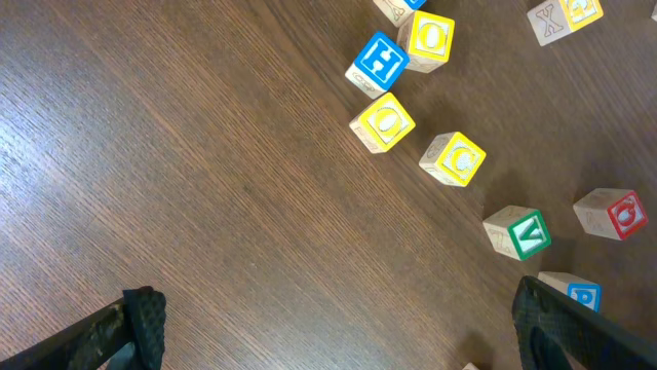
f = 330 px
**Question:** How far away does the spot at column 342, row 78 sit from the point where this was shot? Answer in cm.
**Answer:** 25.4 centimetres from the camera.

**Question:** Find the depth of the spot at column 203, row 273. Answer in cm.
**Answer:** Approximately 24.6 centimetres.

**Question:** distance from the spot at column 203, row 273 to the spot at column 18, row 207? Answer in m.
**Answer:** 0.131 metres or so.

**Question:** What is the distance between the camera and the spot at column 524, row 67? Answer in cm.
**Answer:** The depth is 27.6 centimetres.

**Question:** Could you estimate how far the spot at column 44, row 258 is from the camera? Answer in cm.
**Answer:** Looks like 22.9 centimetres.

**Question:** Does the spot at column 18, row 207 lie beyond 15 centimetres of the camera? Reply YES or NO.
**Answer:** YES

